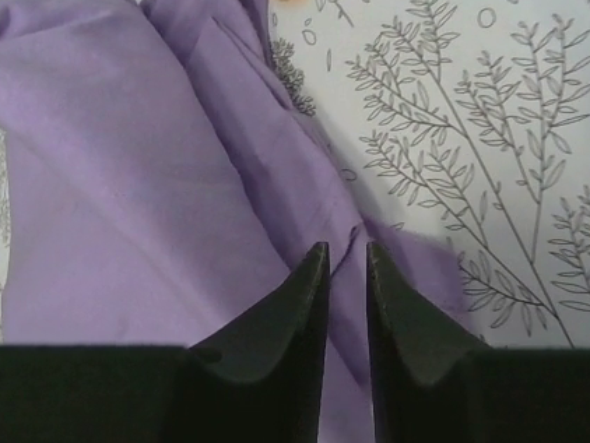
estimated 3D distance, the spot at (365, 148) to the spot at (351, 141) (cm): 0.7
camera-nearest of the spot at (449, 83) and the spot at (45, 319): spot at (449, 83)
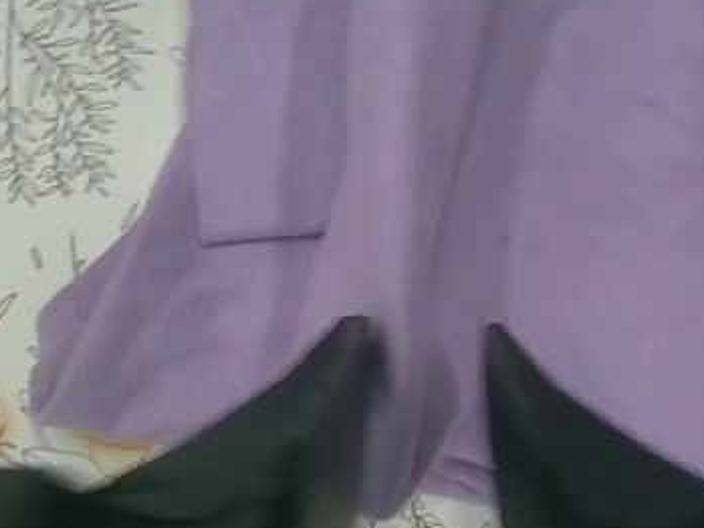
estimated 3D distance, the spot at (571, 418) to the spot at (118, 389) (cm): 13.4
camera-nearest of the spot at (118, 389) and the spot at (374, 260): spot at (374, 260)
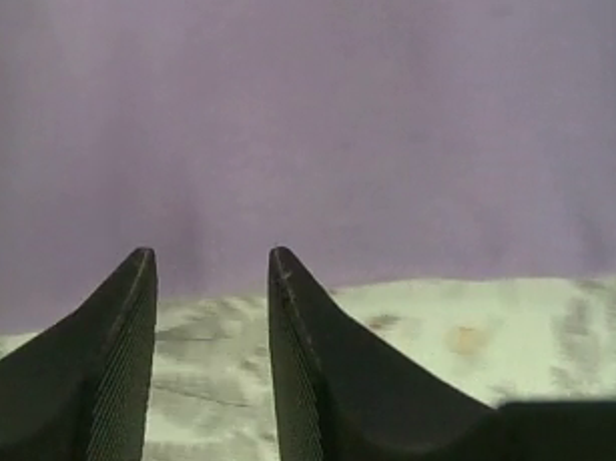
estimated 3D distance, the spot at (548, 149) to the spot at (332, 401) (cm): 19.7
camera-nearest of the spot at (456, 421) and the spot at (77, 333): spot at (456, 421)
